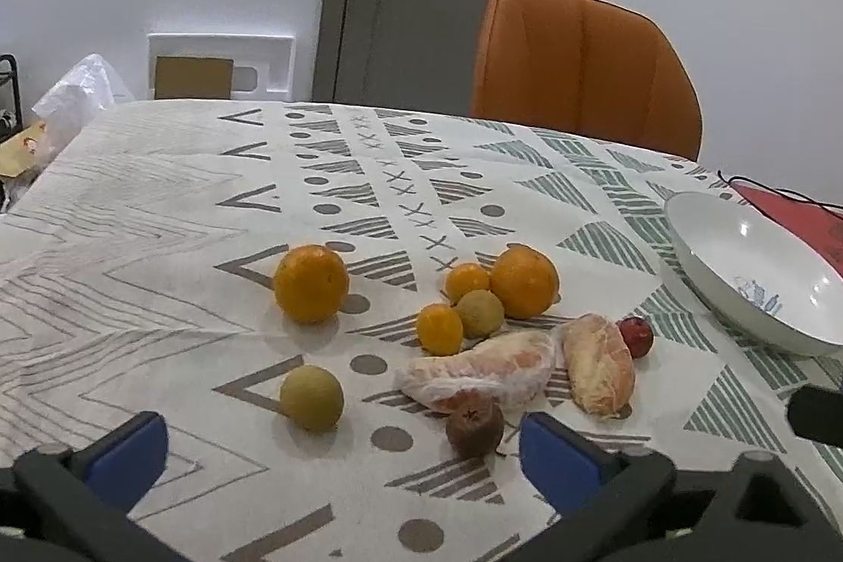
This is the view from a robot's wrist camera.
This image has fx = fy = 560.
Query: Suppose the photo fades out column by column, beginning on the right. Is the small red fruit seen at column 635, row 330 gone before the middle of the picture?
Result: yes
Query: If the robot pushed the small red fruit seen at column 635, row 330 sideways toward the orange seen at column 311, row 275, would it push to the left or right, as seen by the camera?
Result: left
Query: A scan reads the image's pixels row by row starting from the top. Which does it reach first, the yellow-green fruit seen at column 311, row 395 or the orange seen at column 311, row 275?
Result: the orange
